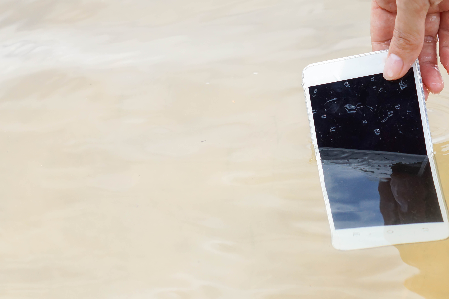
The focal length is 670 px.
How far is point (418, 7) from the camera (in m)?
0.428
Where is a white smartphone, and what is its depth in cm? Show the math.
Position in the image: (374, 154)
Opposite edges: (345, 58), (400, 242)
Size in pixels = √((400 - 345)² + (242 - 58)²) = 192 px
Real size ≈ 13.2 cm
Distance = focal length × real size / size in pixels = 670 × 13.2 / 192 = 46.1 cm
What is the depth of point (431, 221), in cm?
42.9
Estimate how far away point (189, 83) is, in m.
0.562
